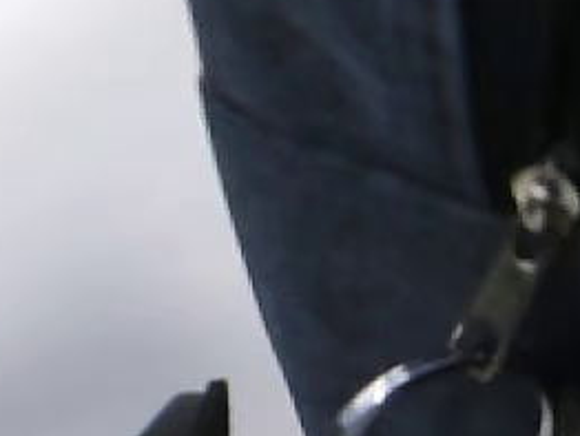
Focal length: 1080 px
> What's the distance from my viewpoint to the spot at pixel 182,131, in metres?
0.277 m
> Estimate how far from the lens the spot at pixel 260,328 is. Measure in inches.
8.9 in
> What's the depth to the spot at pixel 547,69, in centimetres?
8.8 cm
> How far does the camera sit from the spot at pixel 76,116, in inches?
11.4 in
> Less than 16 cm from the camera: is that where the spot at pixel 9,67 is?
Nope
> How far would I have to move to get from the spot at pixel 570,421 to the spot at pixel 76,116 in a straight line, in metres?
0.207 m
